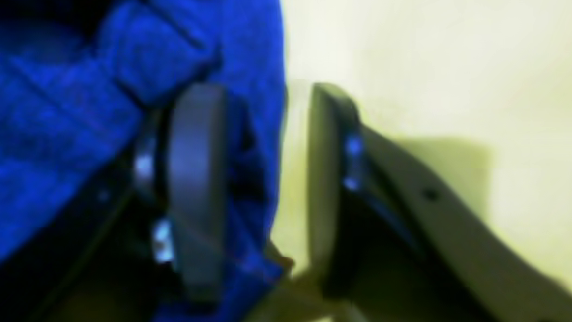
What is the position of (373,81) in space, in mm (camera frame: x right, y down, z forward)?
(20, -18, 115)

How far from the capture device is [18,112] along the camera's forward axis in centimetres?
10.7

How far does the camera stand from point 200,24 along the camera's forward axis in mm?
106

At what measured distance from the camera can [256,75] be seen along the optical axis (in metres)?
0.104

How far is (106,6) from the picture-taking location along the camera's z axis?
11.1 cm

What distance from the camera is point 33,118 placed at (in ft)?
0.350

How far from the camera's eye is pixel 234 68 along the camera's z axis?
0.104 m

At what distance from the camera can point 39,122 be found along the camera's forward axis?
0.350ft

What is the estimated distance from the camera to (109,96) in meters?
0.109

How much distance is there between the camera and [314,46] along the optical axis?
114mm

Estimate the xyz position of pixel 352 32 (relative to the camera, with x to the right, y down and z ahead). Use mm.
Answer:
(15, -29, 114)
